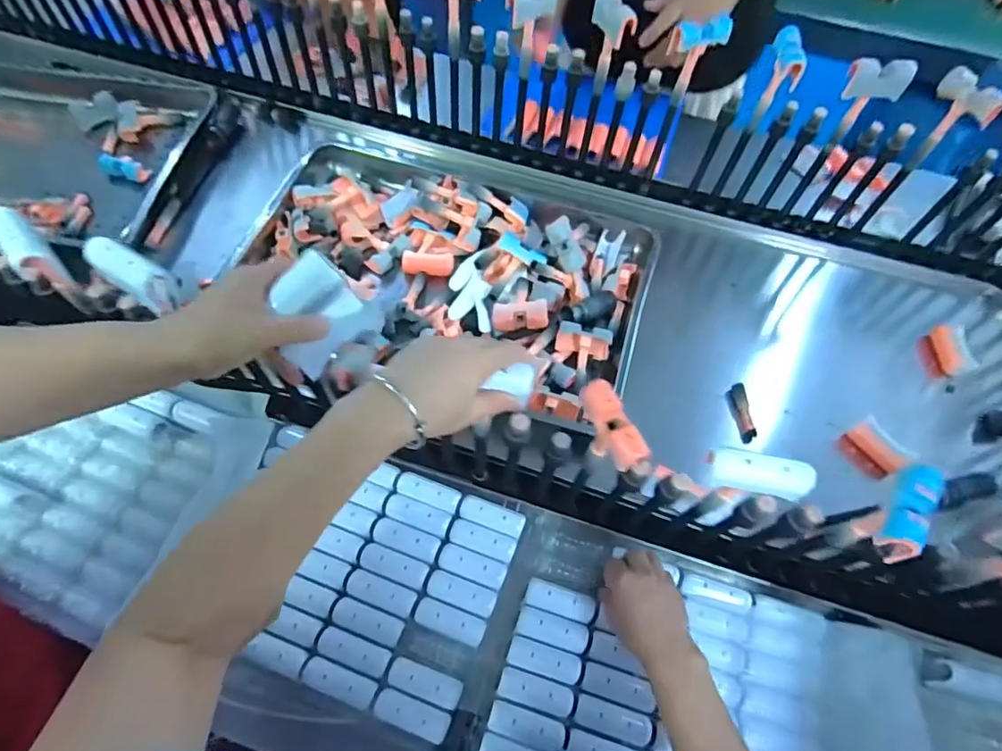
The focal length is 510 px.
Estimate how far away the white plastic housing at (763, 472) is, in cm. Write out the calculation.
Endpoints: (710, 464), (815, 485)
Actual span ~ 8.2 cm
Span in pixels = sqrt((815 - 710)**2 + (485 - 464)**2) = 107 px
Depth = focal length * actual span / span in pixels = 510 * 8.2 / 107 = 39.1 cm
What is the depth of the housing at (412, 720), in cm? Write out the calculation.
Endpoints: (375, 700), (446, 732)
Actual span ~ 7.7 cm
Span in pixels = sqrt((446 - 375)**2 + (732 - 700)**2) = 78 px
Depth = focal length * actual span / span in pixels = 510 * 7.7 / 78 = 50.3 cm
